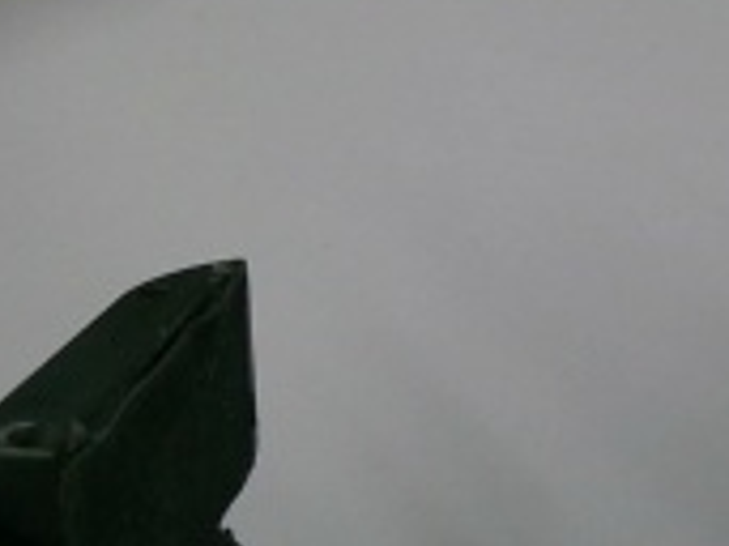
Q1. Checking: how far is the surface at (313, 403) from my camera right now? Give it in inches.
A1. 8.1

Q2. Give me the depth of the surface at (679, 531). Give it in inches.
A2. 6.7

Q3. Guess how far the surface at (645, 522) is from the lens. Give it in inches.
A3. 6.8

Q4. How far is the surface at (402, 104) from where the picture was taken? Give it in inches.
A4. 10.4

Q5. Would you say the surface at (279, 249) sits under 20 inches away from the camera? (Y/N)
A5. Y.

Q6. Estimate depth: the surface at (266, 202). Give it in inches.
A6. 9.8

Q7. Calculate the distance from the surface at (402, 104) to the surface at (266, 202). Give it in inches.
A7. 2.0

